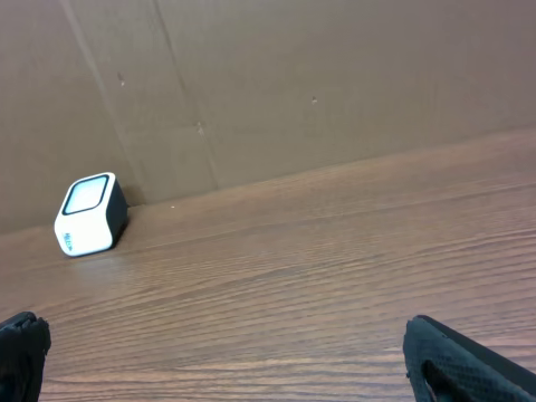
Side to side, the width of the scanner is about 122 mm.
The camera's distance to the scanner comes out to 551 mm.
